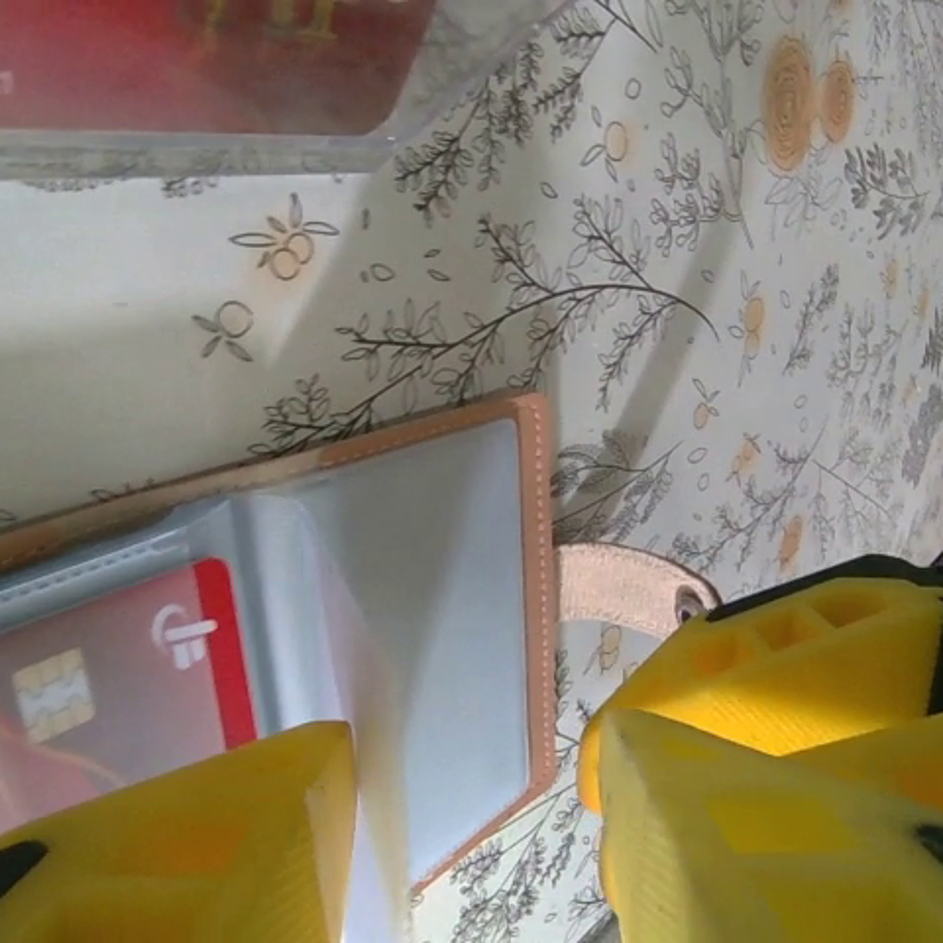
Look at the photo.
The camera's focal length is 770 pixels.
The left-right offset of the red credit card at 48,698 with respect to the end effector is 0.06 meters left.
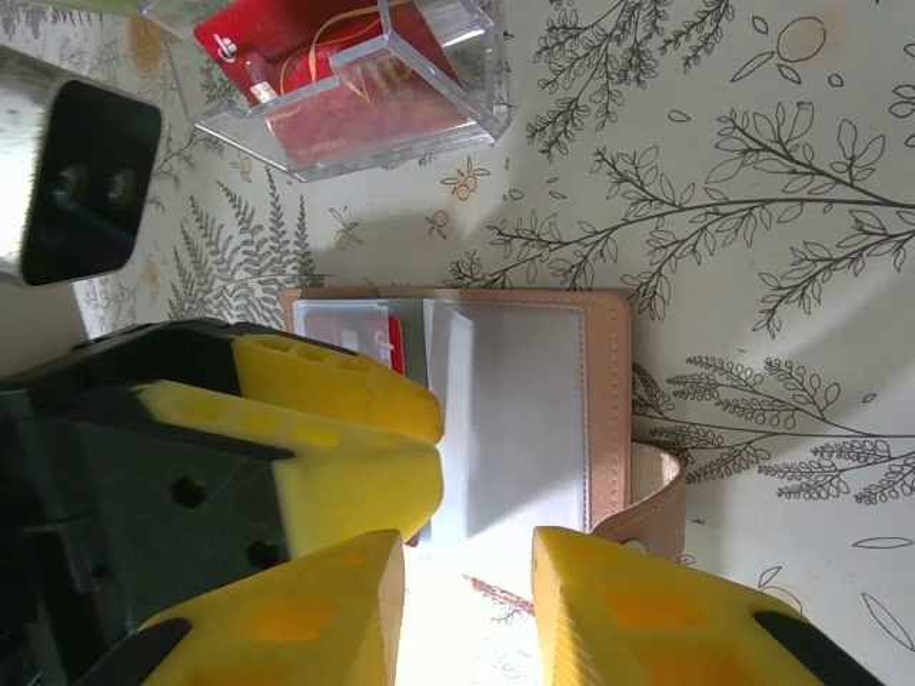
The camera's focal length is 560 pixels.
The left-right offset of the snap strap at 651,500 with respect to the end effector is 0.04 meters right.
